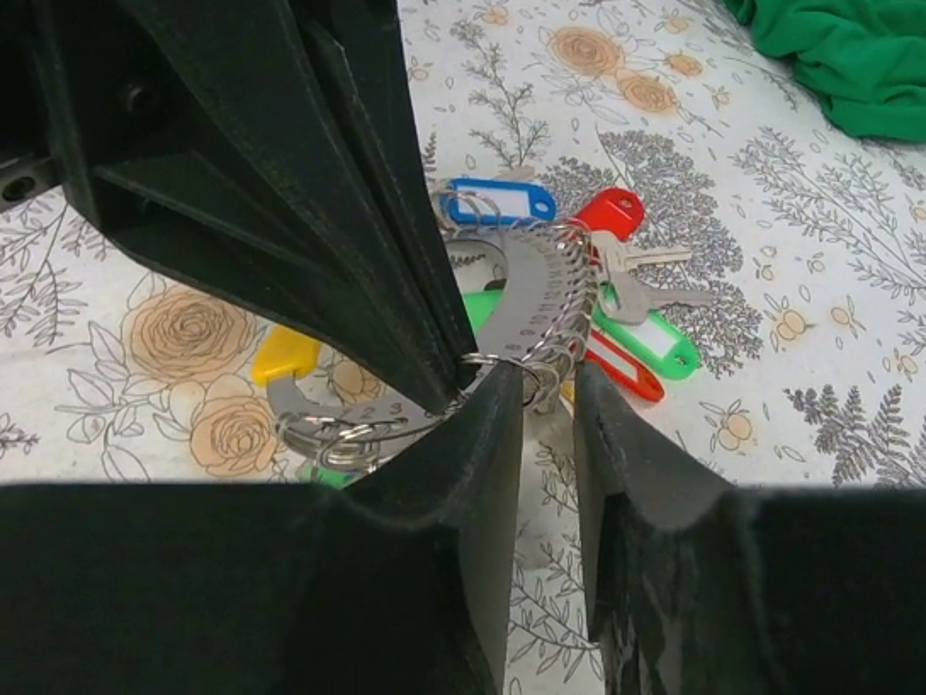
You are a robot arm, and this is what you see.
- Should a rope on the yellow handle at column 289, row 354 be pulled leftwards to centre it in the frame?
- no
- Quick one: tapping the red key at column 617, row 211 to move it farther from the yellow handle. left or right side, as seen in the image?
- left
- In which direction, right or left, would the red key at column 617, row 211 travel across the frame if it were taken away from the middle?
- right
- Going from the top of the image toward the bottom, which do you get to later: the yellow handle or the red key at column 617, row 211?
- the yellow handle
- If you slide a card upward over the picture from the bottom, which of the red key at column 617, row 211 or the yellow handle disappears later?
- the red key
